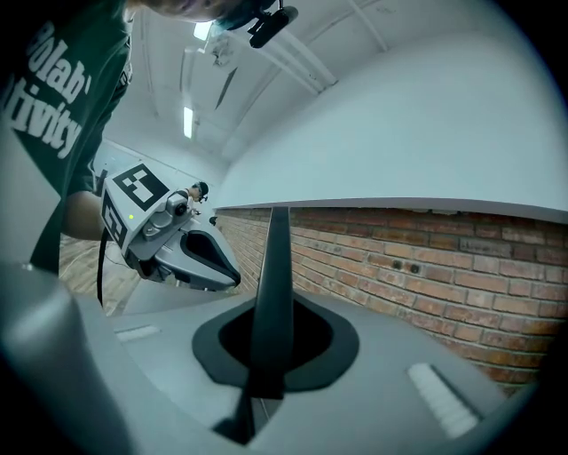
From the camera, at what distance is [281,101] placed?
1624 mm

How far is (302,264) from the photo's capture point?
0.816 meters

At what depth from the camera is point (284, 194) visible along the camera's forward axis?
985 millimetres

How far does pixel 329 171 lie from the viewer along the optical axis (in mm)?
703

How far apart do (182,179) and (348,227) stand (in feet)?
15.004

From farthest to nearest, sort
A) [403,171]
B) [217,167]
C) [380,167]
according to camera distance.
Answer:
1. [217,167]
2. [380,167]
3. [403,171]

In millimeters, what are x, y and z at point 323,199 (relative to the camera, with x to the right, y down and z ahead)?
(214, -131, 680)

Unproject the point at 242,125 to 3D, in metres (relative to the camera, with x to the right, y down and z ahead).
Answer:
(-0.831, -2.061, 2.377)

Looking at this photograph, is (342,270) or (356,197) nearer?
(356,197)

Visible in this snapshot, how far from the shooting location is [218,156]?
3912 millimetres

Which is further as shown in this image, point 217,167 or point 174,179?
point 217,167

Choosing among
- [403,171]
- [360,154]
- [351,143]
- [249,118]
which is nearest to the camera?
[403,171]

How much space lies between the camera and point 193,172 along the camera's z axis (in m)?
3.564

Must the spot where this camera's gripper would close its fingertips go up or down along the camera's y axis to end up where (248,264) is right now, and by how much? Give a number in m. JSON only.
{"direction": "down", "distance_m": 0.359}

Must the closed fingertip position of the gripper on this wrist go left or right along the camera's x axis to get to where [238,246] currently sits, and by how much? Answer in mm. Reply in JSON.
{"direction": "left", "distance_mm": 571}

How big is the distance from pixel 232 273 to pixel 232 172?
3.467 meters

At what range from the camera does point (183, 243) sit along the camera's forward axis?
0.141 m

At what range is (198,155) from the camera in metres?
3.546

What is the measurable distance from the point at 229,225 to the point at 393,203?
2319mm

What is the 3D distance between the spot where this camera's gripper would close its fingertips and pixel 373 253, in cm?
58.7

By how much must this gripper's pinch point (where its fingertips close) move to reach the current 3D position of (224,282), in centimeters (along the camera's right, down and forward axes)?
(-6.2, 1.5, 3.8)

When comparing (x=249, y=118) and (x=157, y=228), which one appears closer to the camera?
(x=157, y=228)

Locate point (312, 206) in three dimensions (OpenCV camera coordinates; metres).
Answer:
(0.192, -0.114, 0.836)

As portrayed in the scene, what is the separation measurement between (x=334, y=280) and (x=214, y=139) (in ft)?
13.494

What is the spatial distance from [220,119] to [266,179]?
2.309 m

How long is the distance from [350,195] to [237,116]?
111.09 inches

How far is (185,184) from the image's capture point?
11.478ft
